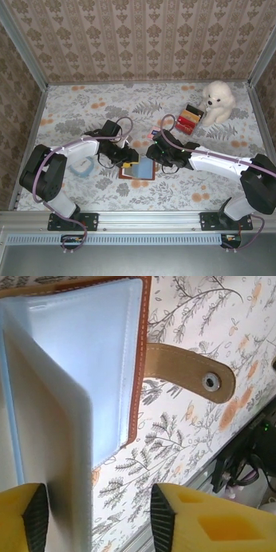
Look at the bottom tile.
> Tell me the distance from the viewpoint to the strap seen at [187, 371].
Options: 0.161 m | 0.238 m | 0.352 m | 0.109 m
0.161 m
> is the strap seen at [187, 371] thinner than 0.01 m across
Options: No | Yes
No
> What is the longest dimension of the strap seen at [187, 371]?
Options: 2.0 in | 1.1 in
2.0 in
